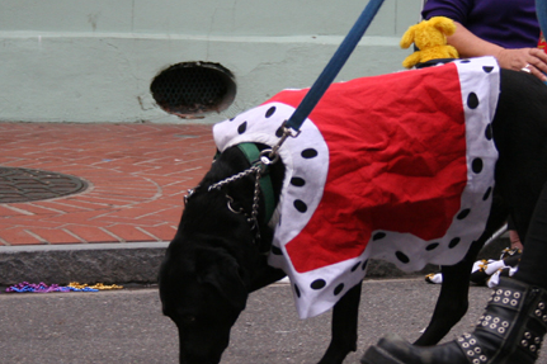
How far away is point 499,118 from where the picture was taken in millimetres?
6039

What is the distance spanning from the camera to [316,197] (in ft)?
18.5

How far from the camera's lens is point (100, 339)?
283 inches

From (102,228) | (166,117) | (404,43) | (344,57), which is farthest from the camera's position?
(166,117)

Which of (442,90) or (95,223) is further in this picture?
(95,223)

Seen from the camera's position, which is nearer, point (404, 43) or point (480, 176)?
point (480, 176)

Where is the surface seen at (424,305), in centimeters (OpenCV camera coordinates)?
(61, 50, 829)

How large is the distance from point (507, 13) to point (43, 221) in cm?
270

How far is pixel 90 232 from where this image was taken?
952 cm

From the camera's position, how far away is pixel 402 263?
20.3 feet

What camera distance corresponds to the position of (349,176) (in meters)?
5.71

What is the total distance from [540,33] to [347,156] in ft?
9.45

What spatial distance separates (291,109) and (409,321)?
195 centimetres

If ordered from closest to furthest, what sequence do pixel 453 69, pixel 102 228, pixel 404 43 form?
pixel 453 69
pixel 404 43
pixel 102 228

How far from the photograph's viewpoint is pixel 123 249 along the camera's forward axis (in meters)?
9.11

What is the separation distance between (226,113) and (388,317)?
899 cm

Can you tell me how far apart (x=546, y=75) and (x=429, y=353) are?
3.51 metres

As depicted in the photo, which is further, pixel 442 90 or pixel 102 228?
pixel 102 228

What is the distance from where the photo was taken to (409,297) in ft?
28.2

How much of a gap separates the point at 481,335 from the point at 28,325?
11.3 ft

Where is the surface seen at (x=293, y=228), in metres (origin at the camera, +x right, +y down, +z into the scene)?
(0.06, 0.13, 5.65)

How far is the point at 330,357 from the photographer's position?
19.9 feet

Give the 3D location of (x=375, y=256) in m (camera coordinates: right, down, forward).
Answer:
(0.30, 0.22, 6.15)
